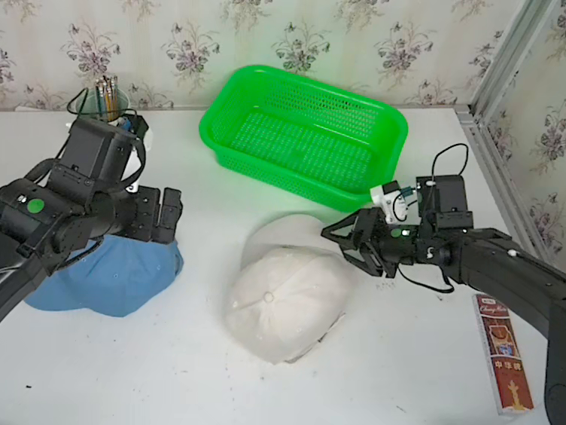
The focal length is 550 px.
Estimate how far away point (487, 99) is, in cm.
123.0
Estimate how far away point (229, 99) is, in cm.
115.1
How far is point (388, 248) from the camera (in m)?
0.80
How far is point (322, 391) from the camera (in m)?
0.85
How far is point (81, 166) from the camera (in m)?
0.54
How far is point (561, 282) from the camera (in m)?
0.54
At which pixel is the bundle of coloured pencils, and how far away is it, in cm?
(107, 88), 102.2 cm
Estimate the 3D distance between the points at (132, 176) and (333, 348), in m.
0.49
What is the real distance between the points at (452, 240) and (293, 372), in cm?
34.1
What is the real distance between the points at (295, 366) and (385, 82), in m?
0.68
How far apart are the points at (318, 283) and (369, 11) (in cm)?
58.3
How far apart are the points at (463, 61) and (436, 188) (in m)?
0.58
